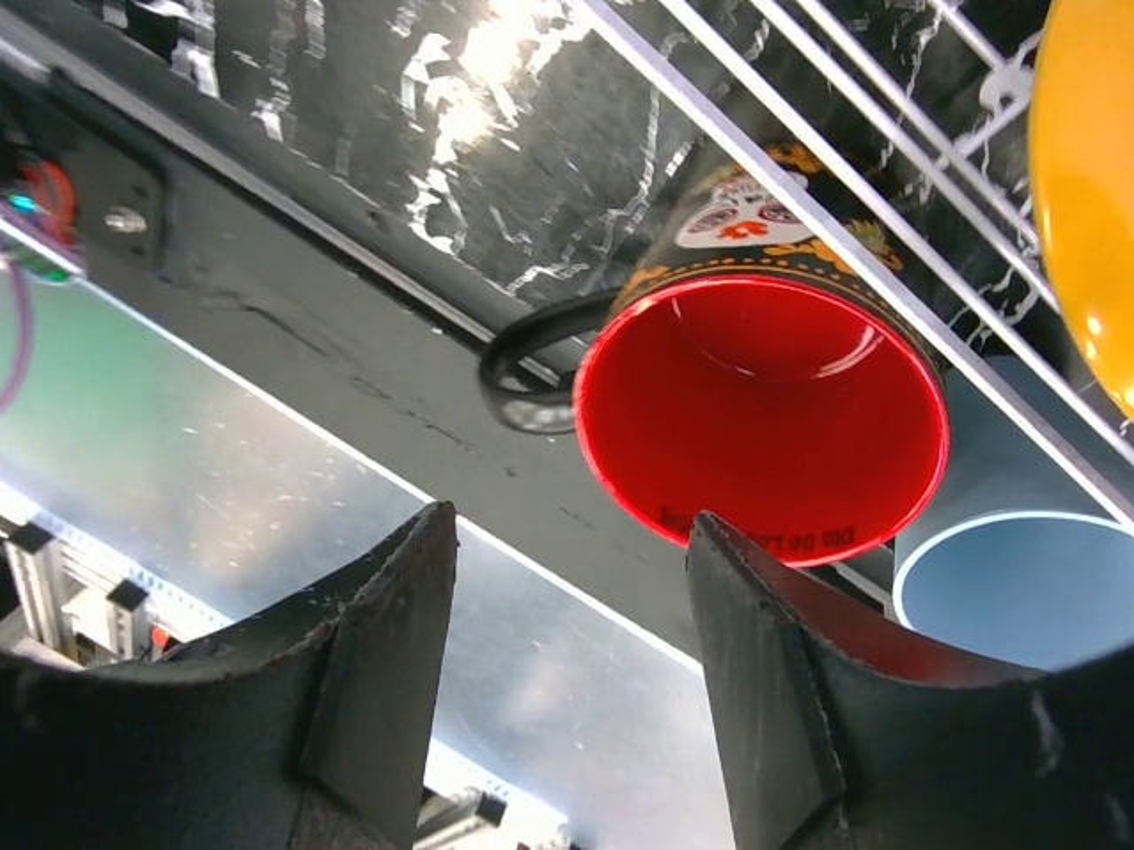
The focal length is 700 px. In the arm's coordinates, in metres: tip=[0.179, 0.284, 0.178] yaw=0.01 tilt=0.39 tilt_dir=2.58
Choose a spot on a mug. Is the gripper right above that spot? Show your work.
Mug: pixel (750, 388)
Where the gripper would land: (709, 229)
Gap right in the image ≈ 0.026 m
Gap up in the image ≈ -0.057 m
Image right, in the arm's axes = (cos(yaw), sin(yaw)) = (cos(0.01), sin(0.01)) = (1.000, 0.010)
Image up, in the arm's axes = (-sin(yaw), cos(yaw)) = (-0.010, 1.000)
Move = gap right × image right + gap up × image up = 0.026 × (1.000, 0.010) + (-0.057) × (-0.010, 1.000) = (0.027, -0.057) m
Goal = tip + move = (0.179, 0.284) + (0.027, -0.057) = (0.206, 0.227) m
Distance to move = √(0.027² + (-0.057)²) = 0.063 m
Lined up (within 0.02 m)? 0.063 ≥ 0.02, so no
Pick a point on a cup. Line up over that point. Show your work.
Cup: pixel (1014, 565)
Where the gripper would land: (709, 229)
Gap right in the image ≈ 0.134 m
Gap up in the image ≈ -0.091 m
Image right, in the arm's axes = (cos(yaw), sin(yaw)) = (cos(0.01), sin(0.01)) = (1.000, 0.010)
Image up, in the arm's axes = (-sin(yaw), cos(yaw)) = (-0.010, 1.000)
Move = gap right × image right + gap up × image up = 0.134 × (1.000, 0.010) + (-0.091) × (-0.010, 1.000) = (0.135, -0.090) m
Goal = tip + move = (0.179, 0.284) + (0.135, -0.090) = (0.314, 0.194) m
Distance to move = √(0.135² + (-0.090)²) = 0.162 m
Lined up to begin with (within 0.02 m)? 0.162 ≥ 0.02, so no
